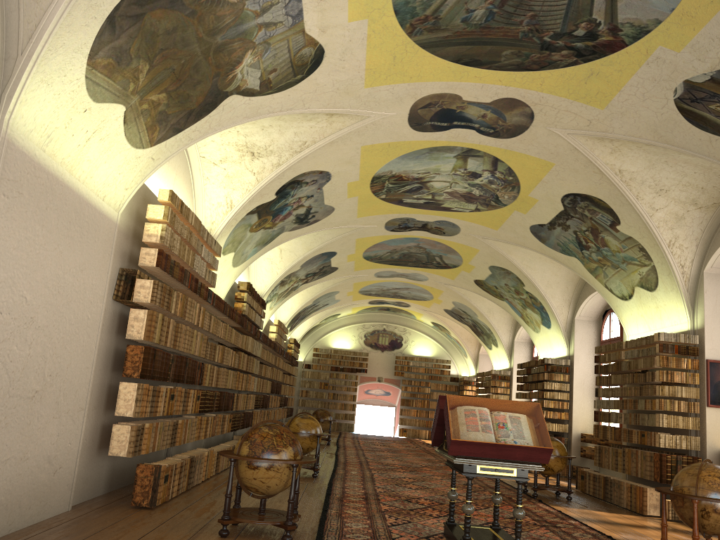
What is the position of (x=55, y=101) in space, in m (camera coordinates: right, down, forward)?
(-3.29, -1.95, 6.74)

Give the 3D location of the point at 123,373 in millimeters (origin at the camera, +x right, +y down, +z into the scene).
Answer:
(-3505, 1341, 9236)

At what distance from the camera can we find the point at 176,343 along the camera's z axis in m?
10.8

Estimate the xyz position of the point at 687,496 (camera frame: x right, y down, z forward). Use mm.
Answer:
(4122, 2690, 7851)

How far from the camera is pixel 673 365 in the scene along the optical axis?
523 inches

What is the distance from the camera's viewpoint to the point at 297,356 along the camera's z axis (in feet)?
118

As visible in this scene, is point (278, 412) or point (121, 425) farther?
point (278, 412)

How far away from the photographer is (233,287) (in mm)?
18587

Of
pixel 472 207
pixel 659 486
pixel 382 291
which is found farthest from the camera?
pixel 382 291

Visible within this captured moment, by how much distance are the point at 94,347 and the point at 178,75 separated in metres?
3.92

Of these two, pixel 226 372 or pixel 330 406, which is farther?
pixel 330 406

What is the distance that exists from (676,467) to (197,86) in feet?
38.4

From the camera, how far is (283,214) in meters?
15.8

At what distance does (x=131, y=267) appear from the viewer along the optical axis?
399 inches

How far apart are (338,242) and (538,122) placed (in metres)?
10.0

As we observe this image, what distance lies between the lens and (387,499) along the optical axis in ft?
38.5

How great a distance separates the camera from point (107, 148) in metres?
8.11

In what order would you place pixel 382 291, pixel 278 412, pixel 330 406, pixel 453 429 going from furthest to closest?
1. pixel 330 406
2. pixel 382 291
3. pixel 278 412
4. pixel 453 429

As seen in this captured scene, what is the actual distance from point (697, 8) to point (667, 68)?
4.38 feet

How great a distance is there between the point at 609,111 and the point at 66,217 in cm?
893

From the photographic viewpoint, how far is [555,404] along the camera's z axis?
20857 millimetres

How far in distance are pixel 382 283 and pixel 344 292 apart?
2.26m
